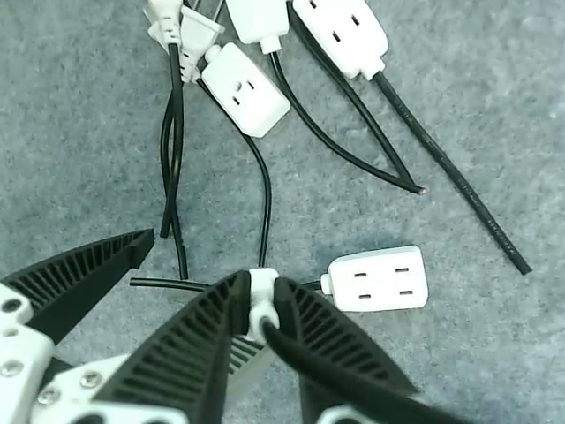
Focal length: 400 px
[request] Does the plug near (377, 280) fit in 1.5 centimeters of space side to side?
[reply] No.
